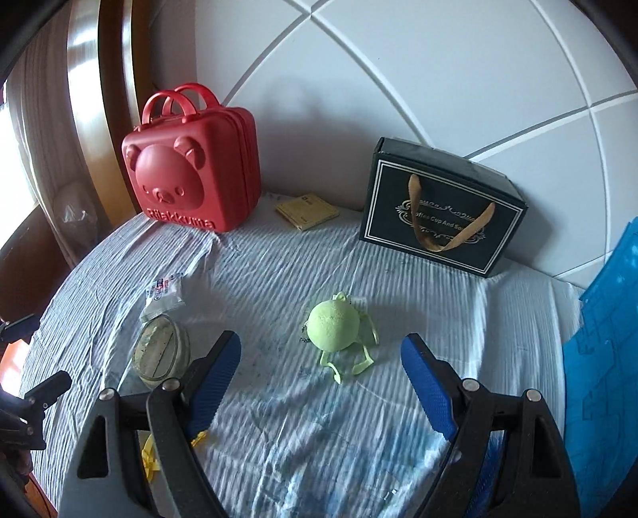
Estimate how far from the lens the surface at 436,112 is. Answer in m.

0.351 m

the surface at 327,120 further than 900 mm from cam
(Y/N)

N

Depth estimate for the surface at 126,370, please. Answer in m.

0.259 m

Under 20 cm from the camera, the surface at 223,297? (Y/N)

N

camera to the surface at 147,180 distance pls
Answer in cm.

36.6 cm

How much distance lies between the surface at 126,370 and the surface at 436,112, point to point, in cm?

68.2 cm

